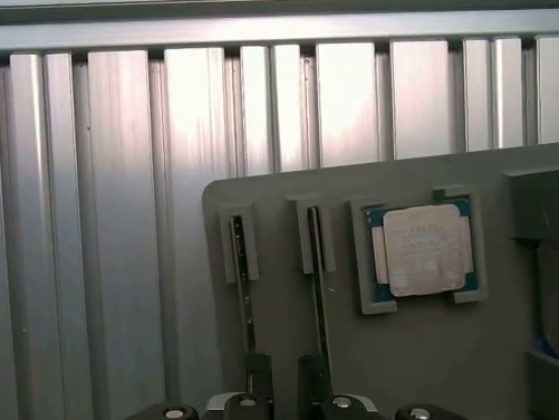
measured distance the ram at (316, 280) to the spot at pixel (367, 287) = 0.03 meters.
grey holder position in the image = (433, 347)
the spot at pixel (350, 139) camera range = 0.24 meters.
